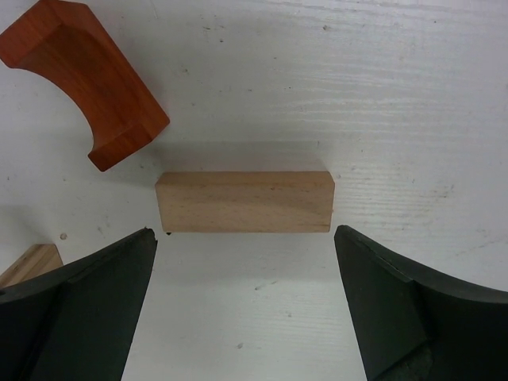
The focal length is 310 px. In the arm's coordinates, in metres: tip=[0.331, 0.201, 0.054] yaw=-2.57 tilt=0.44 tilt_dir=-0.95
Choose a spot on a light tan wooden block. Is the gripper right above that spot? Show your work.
Light tan wooden block: pixel (198, 202)
Spot straight below the gripper: (246, 217)
Offset right in the image ~ -0.024 m
Offset up in the image ~ 0.009 m
Image right, in the arm's axes = (cos(yaw), sin(yaw)) = (cos(-2.57), sin(-2.57)) = (-0.841, -0.541)
Image up, in the arm's axes = (-sin(yaw), cos(yaw)) = (0.541, -0.841)
Move = offset right * image right + offset up * image up = -0.024 * (-0.841, -0.541) + 0.009 * (0.541, -0.841) = (0.025, 0.005) m
Target = tip + move = (0.331, 0.201) + (0.025, 0.005) = (0.356, 0.206) m
Length of the move = sqrt(0.025**2 + 0.005**2) = 0.025 m
Lined up (within 0.02 m)? 0.025 >= 0.02, so no
